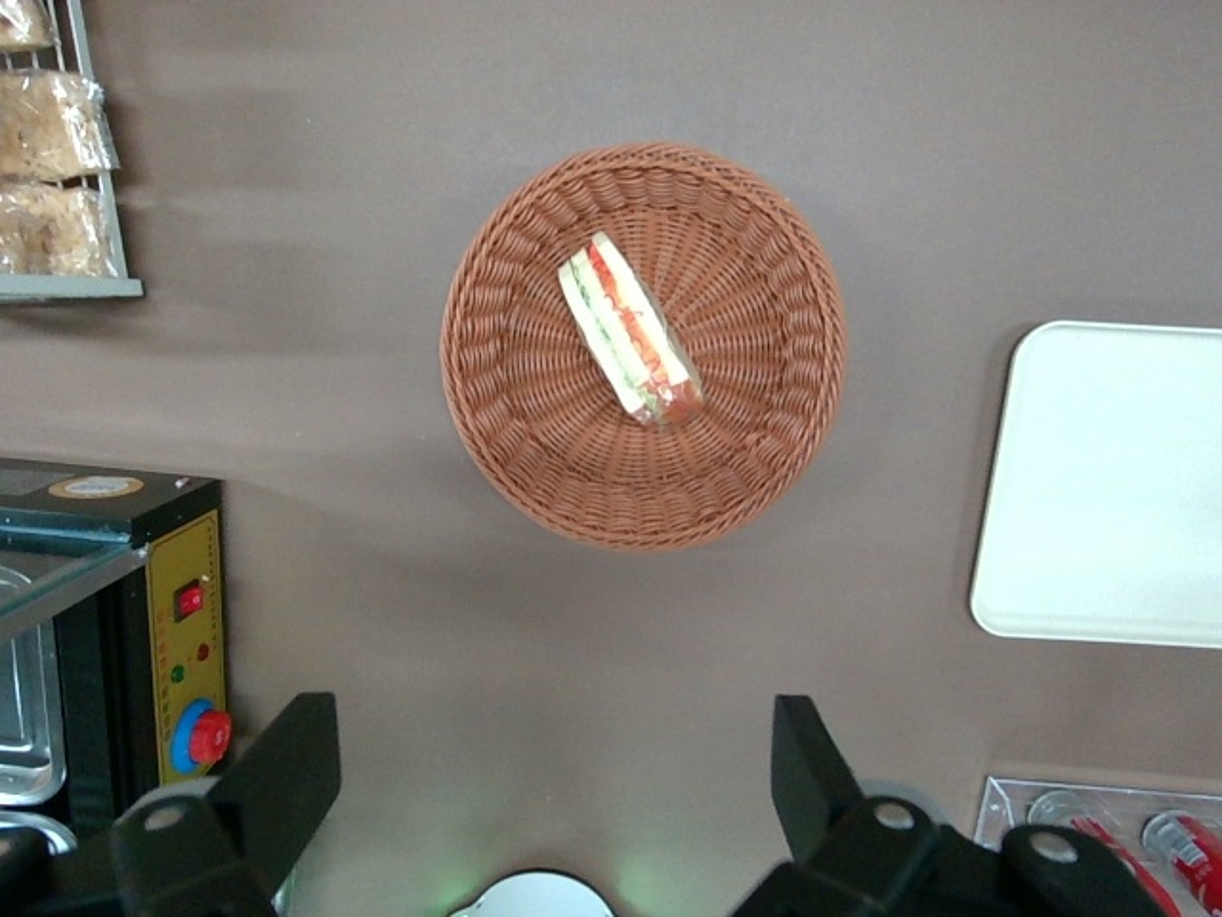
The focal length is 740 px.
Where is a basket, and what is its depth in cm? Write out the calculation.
Pixel: (497, 440)
Edges: (440, 346), (844, 346)
Size in pixels = 844 - 440 = 404 px
Actual size ≈ 29.2 cm
Depth = focal length · actual size / size in pixels = 740 · 29.2 / 404 = 53.5 cm
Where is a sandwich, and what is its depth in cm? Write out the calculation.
Pixel: (629, 354)
Edges: (592, 351), (660, 312)
Size in pixels = √((660 - 592)² + (351 - 312)²) = 78 px
Actual size ≈ 5.2 cm
Depth = focal length · actual size / size in pixels = 740 · 5.2 / 78 = 49.3 cm
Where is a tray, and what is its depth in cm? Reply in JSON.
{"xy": [1117, 497], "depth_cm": 60.5}
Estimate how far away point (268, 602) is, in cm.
65.1
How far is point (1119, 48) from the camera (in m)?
0.531
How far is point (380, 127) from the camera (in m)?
0.557
